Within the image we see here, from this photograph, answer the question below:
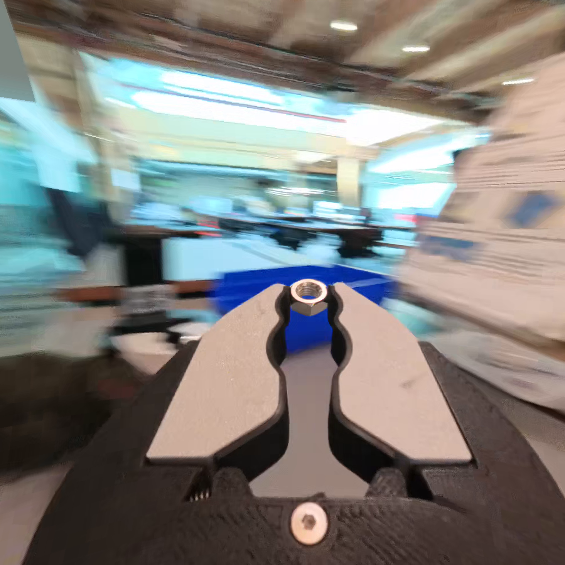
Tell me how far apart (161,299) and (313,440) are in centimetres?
20.4

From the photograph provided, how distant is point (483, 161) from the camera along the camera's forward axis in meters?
0.486

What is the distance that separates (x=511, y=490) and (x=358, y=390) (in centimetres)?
3.5

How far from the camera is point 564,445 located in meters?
0.273

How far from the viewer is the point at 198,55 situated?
468.2 cm

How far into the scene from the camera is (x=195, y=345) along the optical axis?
9.4cm

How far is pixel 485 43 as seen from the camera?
4210 millimetres

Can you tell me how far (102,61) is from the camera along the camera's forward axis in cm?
479.5

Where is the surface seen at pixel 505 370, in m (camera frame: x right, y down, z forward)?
(0.326, 0.131, 0.414)

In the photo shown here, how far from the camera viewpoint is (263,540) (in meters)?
0.045

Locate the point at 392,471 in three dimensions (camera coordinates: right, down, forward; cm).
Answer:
(2.2, 3.7, 5.6)

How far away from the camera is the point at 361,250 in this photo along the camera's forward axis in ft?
12.860

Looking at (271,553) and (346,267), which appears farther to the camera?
(346,267)

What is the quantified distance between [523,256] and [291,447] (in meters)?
0.342

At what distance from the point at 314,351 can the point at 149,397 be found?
1.436 feet

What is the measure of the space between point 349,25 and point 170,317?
549.9 cm

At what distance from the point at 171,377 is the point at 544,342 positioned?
1.218 feet

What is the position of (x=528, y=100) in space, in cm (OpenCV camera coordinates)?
(39.1, -28.2, 48.3)

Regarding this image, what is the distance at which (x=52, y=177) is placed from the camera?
512.2 centimetres
